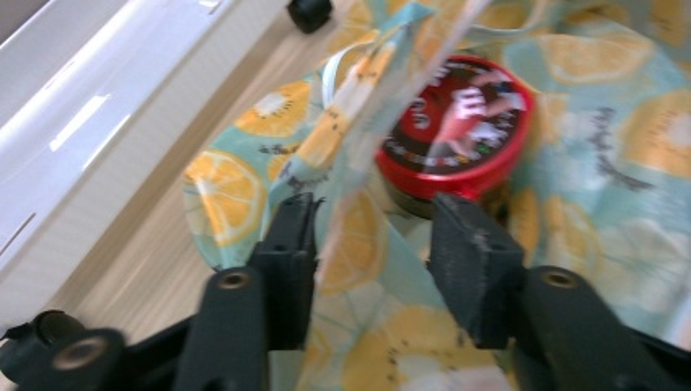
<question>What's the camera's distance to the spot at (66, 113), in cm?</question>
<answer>30 cm.</answer>
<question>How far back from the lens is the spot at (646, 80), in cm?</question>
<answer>16 cm.</answer>
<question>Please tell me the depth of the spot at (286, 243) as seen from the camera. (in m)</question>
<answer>0.08 m.</answer>
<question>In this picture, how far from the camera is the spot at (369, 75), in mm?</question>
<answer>99 mm.</answer>
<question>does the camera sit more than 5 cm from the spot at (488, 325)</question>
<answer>Yep.</answer>
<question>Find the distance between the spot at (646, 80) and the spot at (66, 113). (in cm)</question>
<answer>40 cm.</answer>
